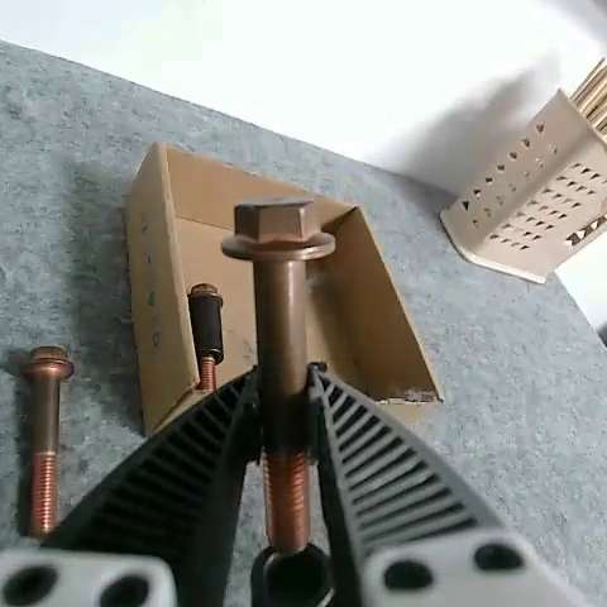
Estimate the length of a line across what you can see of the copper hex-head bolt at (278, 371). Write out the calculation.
Physical size ≈ 7.3 cm
Endpoints: (278, 199), (278, 550)
Size in pixels = 550 - 199 = 351 px
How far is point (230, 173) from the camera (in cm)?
35.6
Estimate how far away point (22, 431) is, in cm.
23.1
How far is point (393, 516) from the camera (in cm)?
8.1
